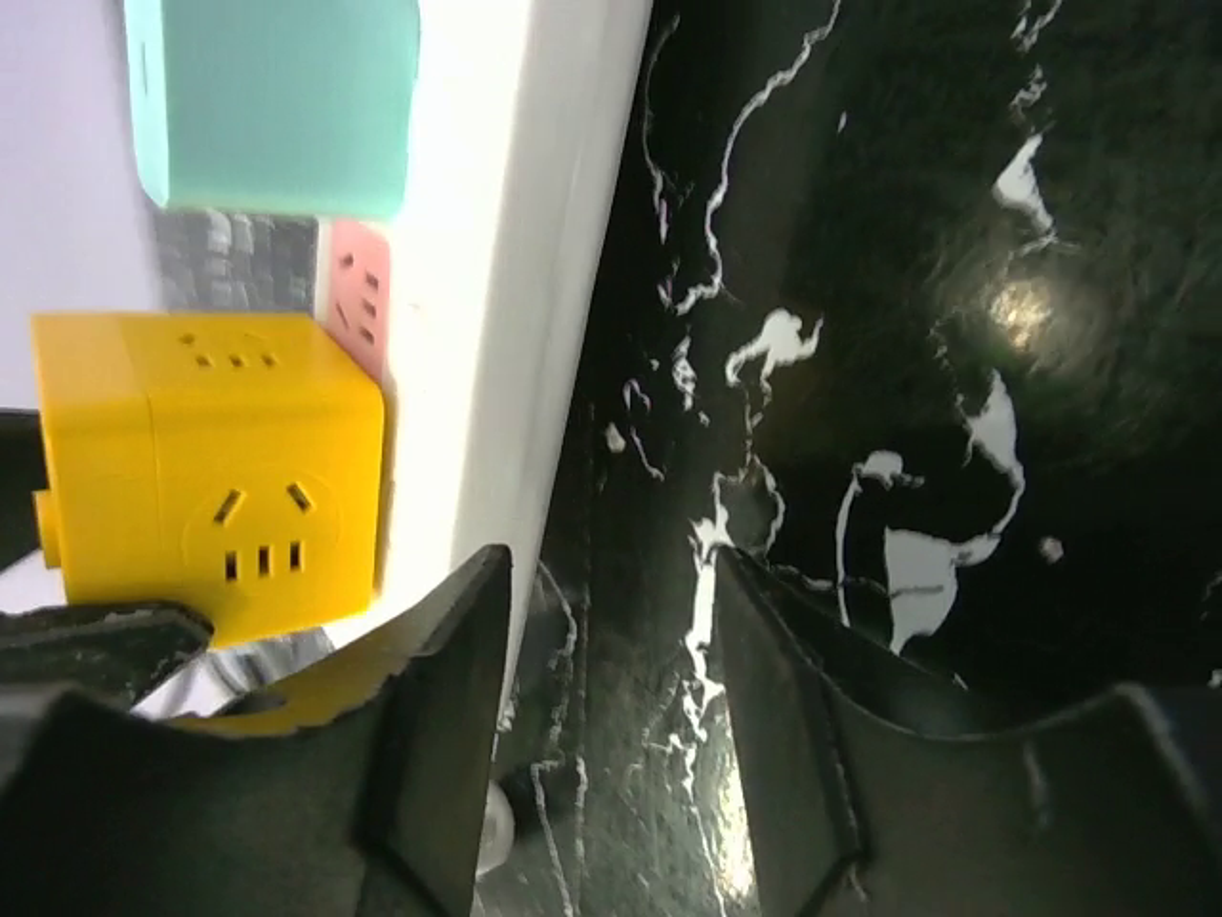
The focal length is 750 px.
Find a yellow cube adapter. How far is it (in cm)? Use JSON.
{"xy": [214, 440], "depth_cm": 14.0}
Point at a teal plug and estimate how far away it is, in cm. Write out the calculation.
Pixel: (270, 104)
Edge pixels: (132, 109), (409, 109)
Size in the image = 409 - 132 = 277 px
True size: about 4.6 cm
Depth = focal length * true size / size in the image = 750 * 4.6 / 277 = 12.5 cm
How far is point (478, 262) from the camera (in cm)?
13.1
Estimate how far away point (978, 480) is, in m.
0.11
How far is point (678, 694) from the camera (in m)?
0.18
